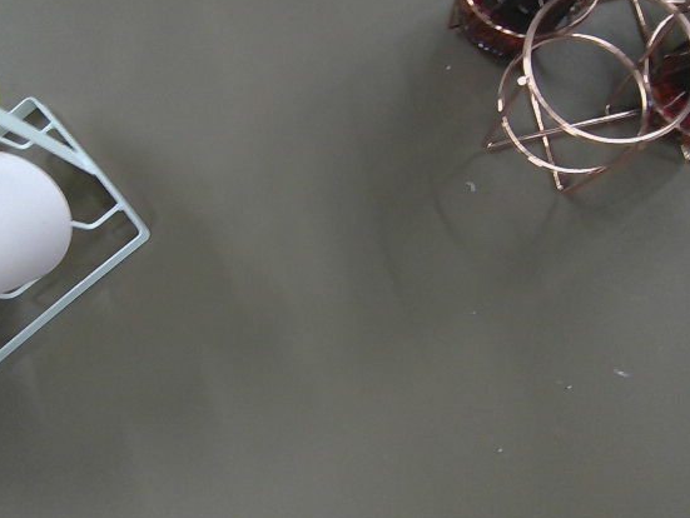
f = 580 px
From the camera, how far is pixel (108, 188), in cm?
40.6cm
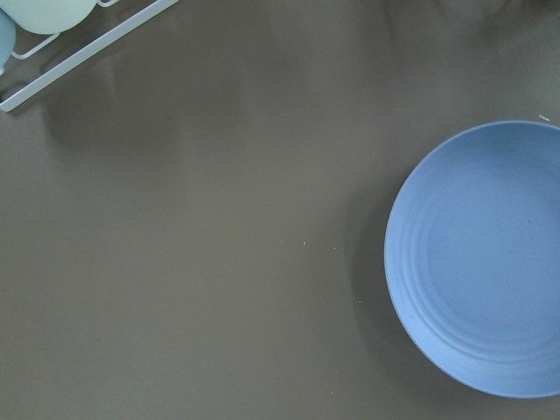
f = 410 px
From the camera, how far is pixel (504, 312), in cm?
35.3cm
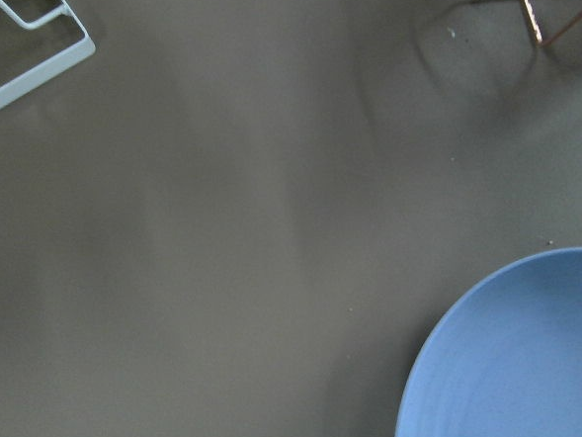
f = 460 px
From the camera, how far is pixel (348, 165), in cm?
27.3cm
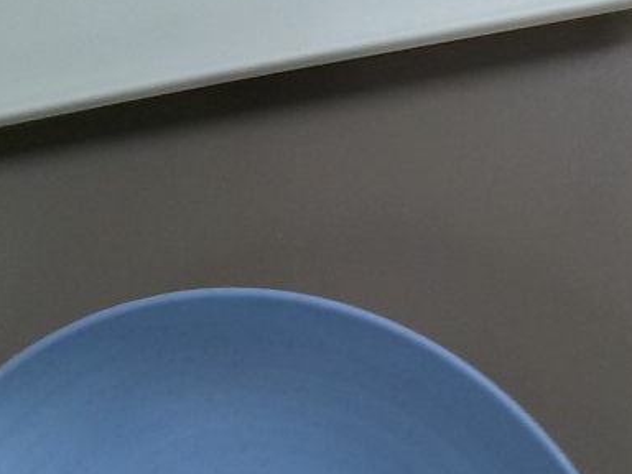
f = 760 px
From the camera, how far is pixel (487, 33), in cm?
24.1cm
